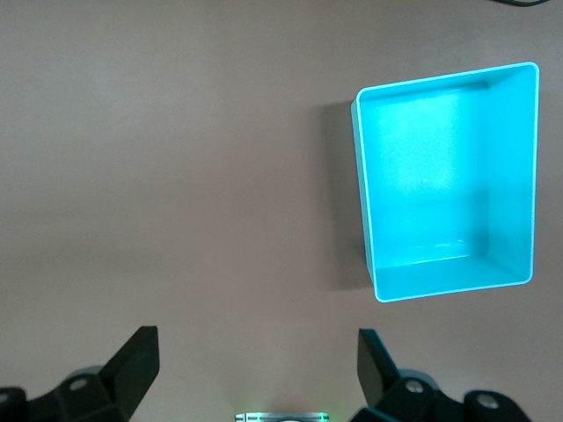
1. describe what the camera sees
A bright blue container sits on a plain grey-brown surface, with two black gripper fingers poking in along the bottom edge.
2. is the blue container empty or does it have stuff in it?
looks empty
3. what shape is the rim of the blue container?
It's a rectangle with rounded corners.
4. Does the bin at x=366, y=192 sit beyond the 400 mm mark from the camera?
Yes.
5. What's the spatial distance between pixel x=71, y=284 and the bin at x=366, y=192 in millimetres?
Around 556 mm.
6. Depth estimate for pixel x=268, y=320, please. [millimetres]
Around 642 mm.
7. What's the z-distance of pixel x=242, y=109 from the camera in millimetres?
Around 554 mm.
